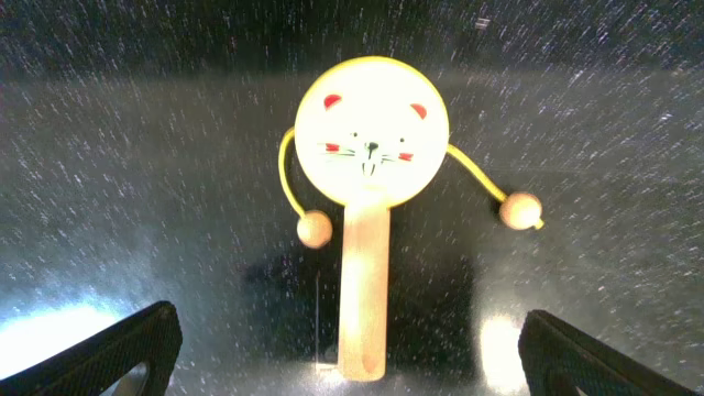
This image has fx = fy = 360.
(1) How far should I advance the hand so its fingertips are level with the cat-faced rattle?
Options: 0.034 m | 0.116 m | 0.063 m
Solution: 0.034 m
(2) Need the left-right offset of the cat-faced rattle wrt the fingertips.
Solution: 0.005 m to the right
